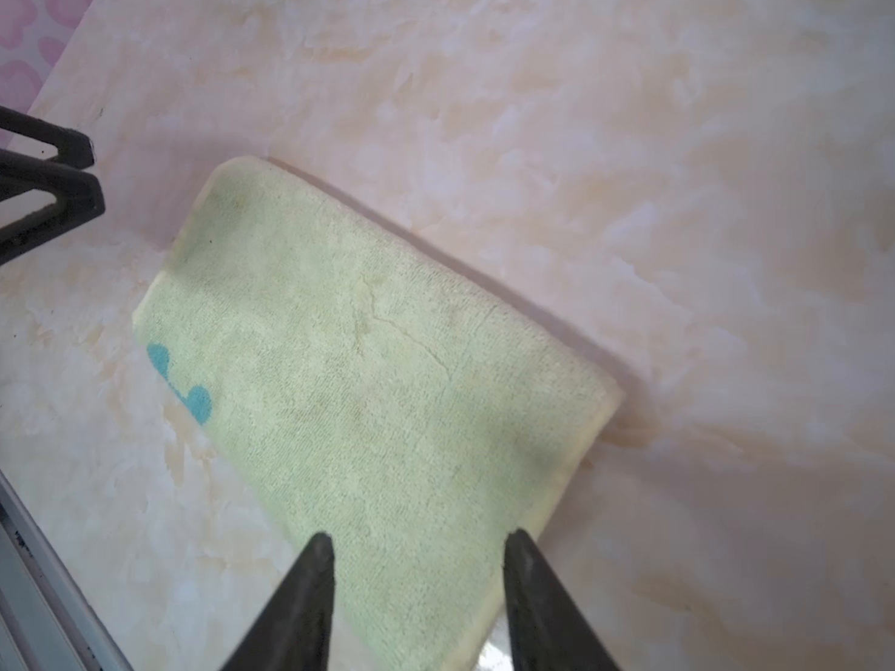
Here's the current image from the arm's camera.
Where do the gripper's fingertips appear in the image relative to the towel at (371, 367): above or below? below
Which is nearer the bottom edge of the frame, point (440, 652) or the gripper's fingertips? point (440, 652)
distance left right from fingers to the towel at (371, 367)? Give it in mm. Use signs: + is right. -18
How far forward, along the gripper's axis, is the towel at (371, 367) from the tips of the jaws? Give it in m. 0.095
